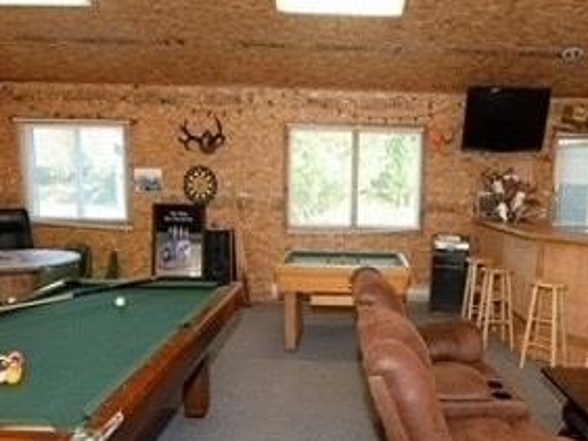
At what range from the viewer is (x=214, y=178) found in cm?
816

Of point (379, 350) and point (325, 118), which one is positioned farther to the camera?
point (325, 118)

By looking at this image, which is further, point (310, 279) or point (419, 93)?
point (419, 93)

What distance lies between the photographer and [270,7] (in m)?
6.17

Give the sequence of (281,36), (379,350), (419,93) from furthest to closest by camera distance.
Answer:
(419,93), (281,36), (379,350)

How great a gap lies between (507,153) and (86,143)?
212 inches

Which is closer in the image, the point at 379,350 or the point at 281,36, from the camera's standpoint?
the point at 379,350

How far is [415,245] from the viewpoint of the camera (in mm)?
8139

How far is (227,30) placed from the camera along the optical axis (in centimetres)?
664

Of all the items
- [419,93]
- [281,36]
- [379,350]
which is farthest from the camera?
[419,93]

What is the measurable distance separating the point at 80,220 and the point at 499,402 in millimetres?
6590

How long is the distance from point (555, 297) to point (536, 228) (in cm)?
125

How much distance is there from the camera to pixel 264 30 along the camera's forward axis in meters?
6.60

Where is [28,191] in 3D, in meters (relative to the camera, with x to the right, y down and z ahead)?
(-3.34, -0.34, 8.40)

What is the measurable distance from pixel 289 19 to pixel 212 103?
2.07m

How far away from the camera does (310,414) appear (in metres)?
4.24

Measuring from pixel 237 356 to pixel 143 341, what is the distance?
2670 mm

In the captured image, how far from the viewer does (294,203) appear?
8214 mm

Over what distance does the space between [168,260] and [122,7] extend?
3071mm

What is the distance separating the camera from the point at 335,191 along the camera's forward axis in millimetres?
8207

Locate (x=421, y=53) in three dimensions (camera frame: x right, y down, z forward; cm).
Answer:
(141, -180, 686)

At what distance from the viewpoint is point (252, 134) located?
812 centimetres

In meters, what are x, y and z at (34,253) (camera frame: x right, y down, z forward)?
(-2.59, 0.36, 6.60)
